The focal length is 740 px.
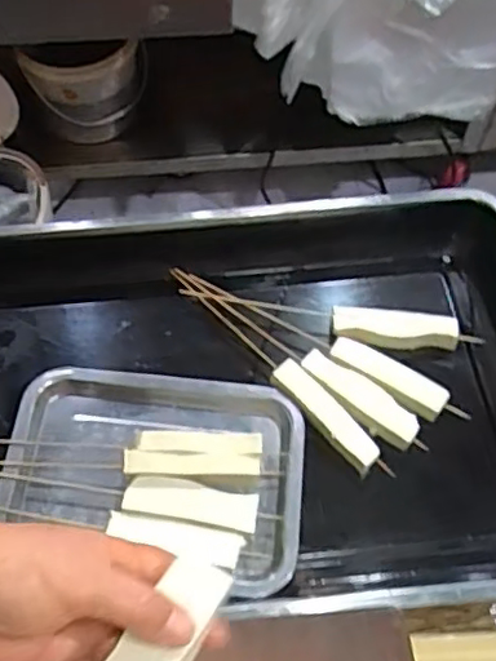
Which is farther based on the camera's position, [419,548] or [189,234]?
[189,234]

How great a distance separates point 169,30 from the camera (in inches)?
38.09

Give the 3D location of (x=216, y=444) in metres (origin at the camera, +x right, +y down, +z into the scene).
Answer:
(-0.028, 0.100, 0.646)

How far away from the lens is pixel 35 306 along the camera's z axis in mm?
755

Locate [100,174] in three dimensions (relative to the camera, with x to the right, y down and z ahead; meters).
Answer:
(-0.308, -0.322, 1.528)

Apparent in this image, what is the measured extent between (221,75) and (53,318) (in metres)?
0.81

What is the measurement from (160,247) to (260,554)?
321mm

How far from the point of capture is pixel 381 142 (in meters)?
1.52

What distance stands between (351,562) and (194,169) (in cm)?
106.2

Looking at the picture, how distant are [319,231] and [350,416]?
0.657ft

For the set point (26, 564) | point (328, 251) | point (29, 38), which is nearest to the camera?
point (26, 564)

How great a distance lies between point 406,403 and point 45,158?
1.12 metres

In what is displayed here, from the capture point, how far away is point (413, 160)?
1.55 m

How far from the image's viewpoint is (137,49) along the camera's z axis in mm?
1333

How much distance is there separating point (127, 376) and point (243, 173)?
914mm

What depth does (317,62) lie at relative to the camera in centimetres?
119.8

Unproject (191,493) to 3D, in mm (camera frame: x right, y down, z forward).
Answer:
(-49, 140, 629)

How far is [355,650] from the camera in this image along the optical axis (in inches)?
19.83

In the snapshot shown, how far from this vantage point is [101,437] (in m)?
0.69

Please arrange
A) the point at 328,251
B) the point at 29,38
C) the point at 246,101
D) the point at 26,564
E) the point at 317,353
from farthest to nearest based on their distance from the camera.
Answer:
1. the point at 246,101
2. the point at 29,38
3. the point at 328,251
4. the point at 317,353
5. the point at 26,564

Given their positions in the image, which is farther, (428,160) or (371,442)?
(428,160)

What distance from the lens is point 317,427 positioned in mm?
674

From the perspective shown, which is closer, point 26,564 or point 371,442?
point 26,564
